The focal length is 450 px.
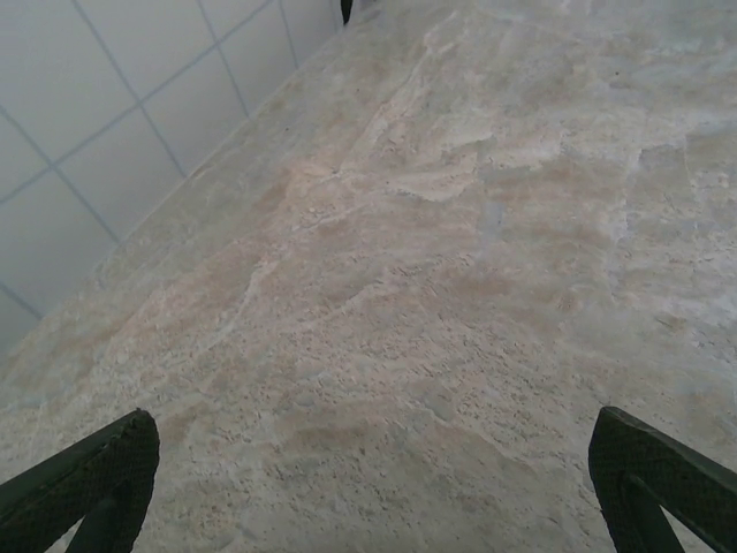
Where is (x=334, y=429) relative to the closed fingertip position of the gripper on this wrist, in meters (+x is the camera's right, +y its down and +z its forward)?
(-0.012, 0.017, 0.053)

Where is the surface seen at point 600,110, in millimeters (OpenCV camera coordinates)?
(121, -87, 231)

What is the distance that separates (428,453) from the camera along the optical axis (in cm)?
13.8

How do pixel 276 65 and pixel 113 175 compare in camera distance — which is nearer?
pixel 113 175

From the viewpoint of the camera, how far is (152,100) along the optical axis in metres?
0.296

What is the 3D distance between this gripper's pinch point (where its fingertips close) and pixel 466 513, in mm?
51

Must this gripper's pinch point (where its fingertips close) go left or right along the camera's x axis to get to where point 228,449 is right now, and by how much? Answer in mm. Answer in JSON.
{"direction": "left", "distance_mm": 48}

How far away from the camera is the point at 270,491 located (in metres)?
0.139

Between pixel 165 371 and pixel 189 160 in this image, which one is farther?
pixel 189 160

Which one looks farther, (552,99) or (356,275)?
(552,99)

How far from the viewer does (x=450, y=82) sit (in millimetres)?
278

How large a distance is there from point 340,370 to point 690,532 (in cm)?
10.8

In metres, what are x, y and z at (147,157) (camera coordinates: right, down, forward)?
(-0.148, -0.082, 0.302)

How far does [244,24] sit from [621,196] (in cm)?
30.7

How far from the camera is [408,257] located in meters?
0.191

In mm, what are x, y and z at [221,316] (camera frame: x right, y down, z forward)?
(-61, 16, 190)

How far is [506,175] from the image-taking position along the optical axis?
212 millimetres

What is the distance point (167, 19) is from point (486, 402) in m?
0.307

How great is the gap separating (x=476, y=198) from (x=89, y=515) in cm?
17.9

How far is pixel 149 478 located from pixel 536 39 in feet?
1.056

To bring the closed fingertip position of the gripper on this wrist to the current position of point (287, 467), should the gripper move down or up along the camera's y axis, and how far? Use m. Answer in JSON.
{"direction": "down", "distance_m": 0.027}

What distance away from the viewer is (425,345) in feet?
0.532

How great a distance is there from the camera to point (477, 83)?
0.888 ft

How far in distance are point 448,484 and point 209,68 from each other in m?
0.325

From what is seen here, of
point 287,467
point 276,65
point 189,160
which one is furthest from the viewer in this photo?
point 276,65

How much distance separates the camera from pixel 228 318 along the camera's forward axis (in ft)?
0.619

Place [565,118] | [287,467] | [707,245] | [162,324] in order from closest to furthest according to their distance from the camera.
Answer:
1. [287,467]
2. [707,245]
3. [162,324]
4. [565,118]
